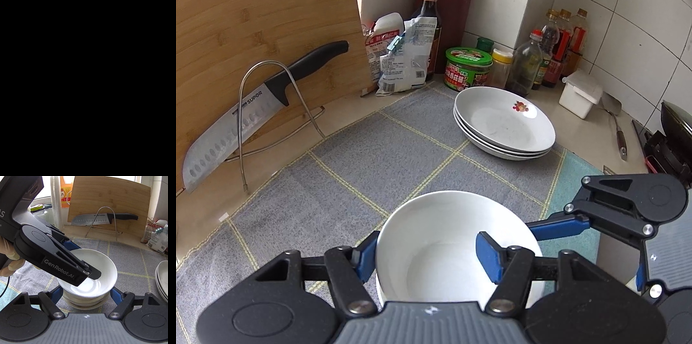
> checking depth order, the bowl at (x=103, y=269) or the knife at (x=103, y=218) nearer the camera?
bowl
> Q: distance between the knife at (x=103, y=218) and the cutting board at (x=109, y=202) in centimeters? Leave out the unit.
8.1
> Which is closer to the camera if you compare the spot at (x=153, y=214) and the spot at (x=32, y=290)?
spot at (x=32, y=290)
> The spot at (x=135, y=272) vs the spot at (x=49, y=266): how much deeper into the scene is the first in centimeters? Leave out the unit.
20.5
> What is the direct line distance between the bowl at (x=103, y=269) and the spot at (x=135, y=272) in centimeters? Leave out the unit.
17.3
